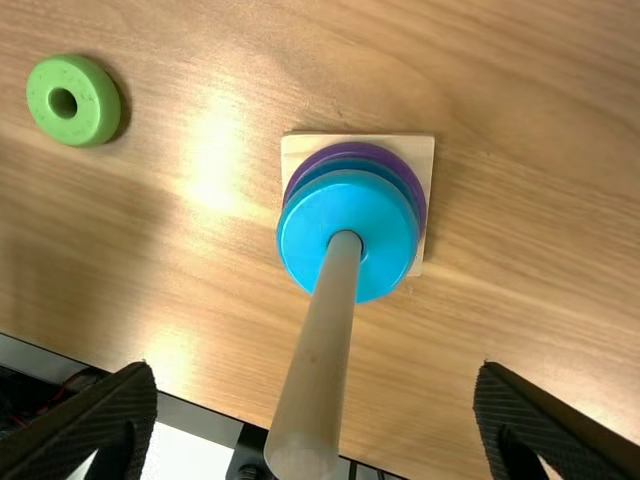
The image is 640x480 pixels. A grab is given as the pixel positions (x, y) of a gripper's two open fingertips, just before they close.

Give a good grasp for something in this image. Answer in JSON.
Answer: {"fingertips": [[67, 37], [98, 163]]}

